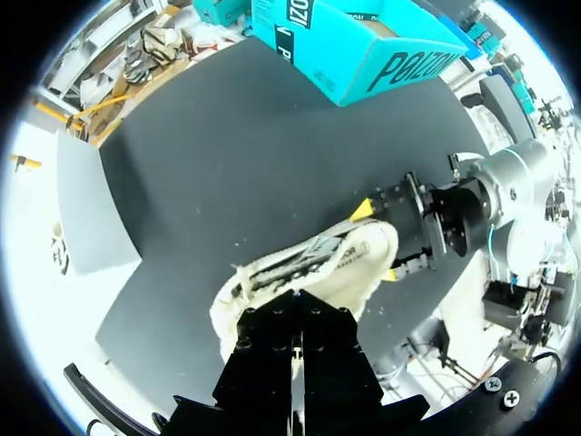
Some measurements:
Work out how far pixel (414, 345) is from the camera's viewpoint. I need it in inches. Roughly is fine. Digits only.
30
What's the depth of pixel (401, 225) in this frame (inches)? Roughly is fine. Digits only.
11
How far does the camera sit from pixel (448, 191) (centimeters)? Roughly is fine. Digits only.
17
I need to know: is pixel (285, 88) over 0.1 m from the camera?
yes
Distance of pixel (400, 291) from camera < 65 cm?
yes
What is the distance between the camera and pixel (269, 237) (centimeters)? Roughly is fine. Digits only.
25
